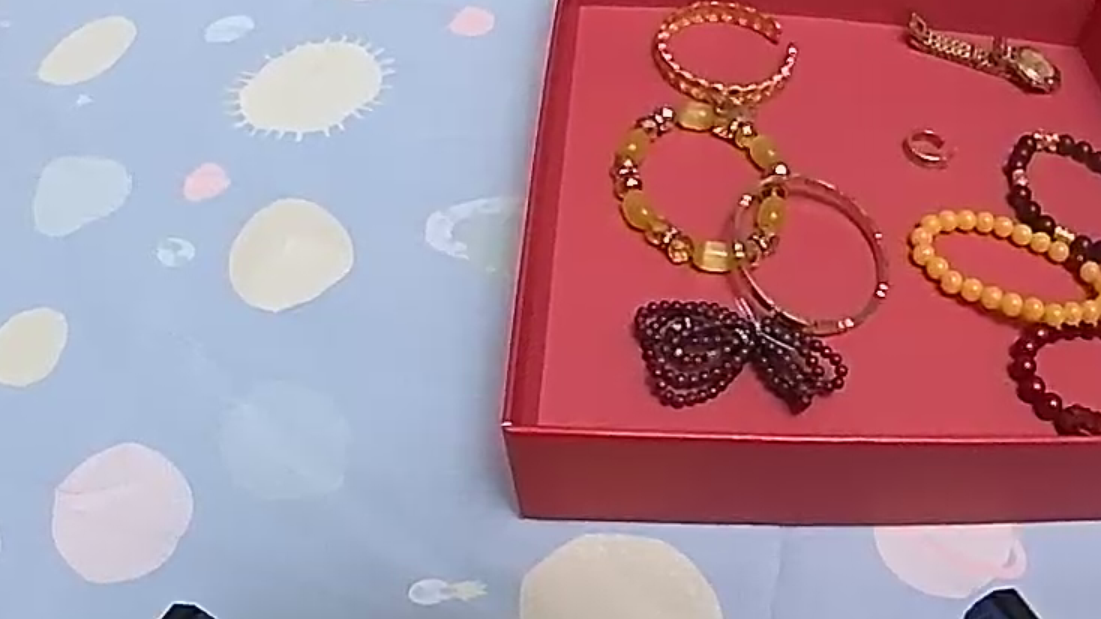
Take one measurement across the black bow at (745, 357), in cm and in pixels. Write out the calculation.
Actual size ≈ 5.9 cm
Opposite edges: (642, 351), (844, 363)
Apparent size = √((844 − 642)² + (363 − 351)²) = 202 px
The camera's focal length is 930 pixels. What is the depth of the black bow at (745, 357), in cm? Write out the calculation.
Depth = focal length × actual size / apparent size = 930 × 5.9 / 202 = 27.2 cm
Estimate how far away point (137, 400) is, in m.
0.266
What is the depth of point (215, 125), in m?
0.342
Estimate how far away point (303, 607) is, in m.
0.228
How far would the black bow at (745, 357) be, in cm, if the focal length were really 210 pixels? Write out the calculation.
Depth = focal length × actual size / apparent size = 210 × 5.9 / 202 = 6.1 cm
